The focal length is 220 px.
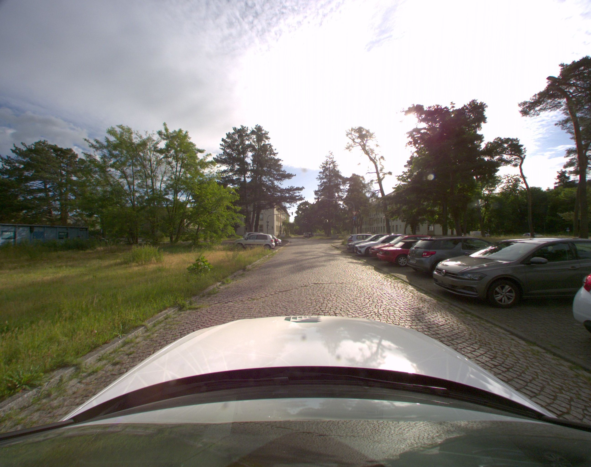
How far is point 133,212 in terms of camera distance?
18831 millimetres

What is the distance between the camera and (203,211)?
18.0m

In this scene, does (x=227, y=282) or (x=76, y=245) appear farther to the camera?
(x=76, y=245)

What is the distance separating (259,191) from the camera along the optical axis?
148 ft

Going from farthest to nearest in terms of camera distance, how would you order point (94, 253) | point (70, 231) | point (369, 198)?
point (369, 198)
point (70, 231)
point (94, 253)

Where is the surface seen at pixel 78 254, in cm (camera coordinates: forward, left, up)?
(1332, 1332, -130)

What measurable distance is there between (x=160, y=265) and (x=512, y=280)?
10.8 m

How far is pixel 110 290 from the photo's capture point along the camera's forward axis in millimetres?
5049

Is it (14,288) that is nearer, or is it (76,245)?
(14,288)

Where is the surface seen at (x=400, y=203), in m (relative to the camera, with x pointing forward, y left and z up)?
(20.18, -9.15, 2.54)

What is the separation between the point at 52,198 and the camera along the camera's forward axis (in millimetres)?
39448

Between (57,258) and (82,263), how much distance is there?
8.51 feet

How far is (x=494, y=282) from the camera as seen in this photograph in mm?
4778

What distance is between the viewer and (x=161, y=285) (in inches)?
215

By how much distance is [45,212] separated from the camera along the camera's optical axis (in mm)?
37950

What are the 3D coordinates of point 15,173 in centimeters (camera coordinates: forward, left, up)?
(3843, 4932, 1011)

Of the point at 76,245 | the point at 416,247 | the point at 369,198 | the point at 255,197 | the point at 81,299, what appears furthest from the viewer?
the point at 255,197

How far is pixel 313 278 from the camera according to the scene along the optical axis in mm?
7631

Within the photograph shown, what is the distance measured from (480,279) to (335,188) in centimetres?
5537

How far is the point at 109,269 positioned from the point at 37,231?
1116cm

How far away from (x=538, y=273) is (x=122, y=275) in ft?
39.3

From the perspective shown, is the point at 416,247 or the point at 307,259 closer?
the point at 416,247

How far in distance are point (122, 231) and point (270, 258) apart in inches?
476
